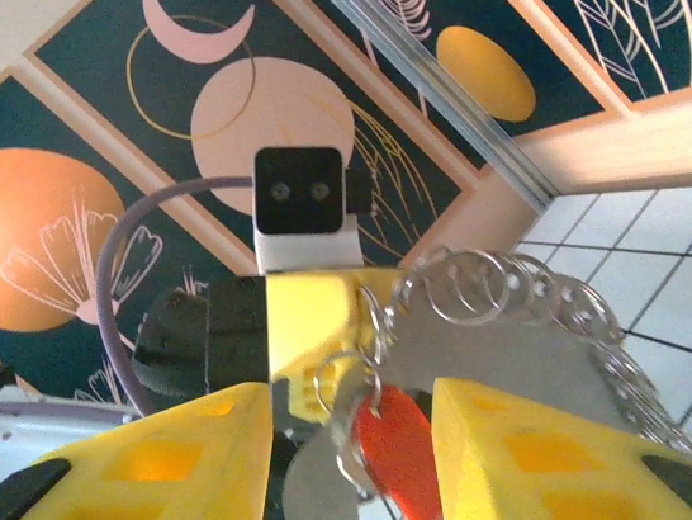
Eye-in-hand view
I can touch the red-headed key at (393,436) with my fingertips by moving 1.3 centimeters right, 4.4 centimeters down and 3.0 centimeters forward.
